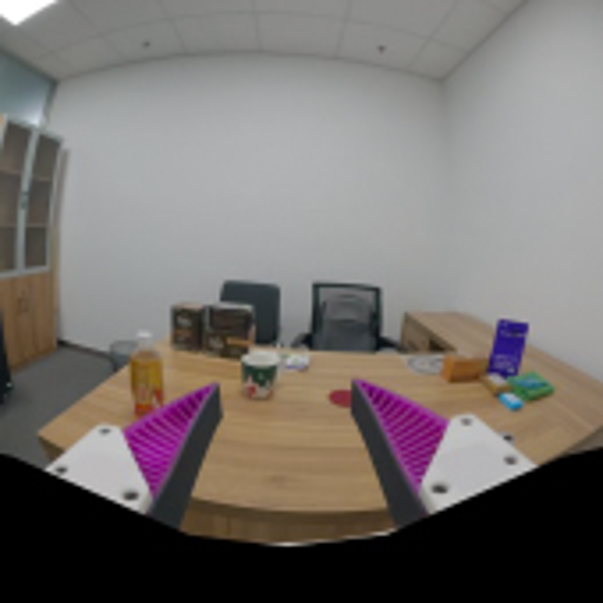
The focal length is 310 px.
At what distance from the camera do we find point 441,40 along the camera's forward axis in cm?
132.9

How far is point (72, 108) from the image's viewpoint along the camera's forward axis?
1715mm

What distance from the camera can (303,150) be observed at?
194.6cm

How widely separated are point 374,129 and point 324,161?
18.24 inches

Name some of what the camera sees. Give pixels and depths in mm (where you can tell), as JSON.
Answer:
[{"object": "purple box", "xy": [509, 345], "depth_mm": 837}, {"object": "green band", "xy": [260, 370]}, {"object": "wooden table", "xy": [281, 455], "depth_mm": 511}, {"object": "wooden cabinet", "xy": [19, 225]}]

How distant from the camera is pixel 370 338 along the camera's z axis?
1.67 meters

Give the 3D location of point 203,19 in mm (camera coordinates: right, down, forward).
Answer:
(-622, -1794, 1279)

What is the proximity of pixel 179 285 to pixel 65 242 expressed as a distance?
1.11m

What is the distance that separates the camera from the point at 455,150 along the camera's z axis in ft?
6.23

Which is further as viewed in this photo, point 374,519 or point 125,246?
point 125,246

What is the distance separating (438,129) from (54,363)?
3.57 meters

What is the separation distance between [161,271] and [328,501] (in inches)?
79.02

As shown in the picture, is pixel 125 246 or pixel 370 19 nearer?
pixel 370 19

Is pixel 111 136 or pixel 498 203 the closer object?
pixel 498 203

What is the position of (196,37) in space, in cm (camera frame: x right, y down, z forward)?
(-73.7, -184.7, 148.9)

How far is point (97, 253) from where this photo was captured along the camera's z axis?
1.98 m

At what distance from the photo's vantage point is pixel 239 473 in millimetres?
446

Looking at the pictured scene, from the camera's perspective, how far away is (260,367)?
2.291 ft
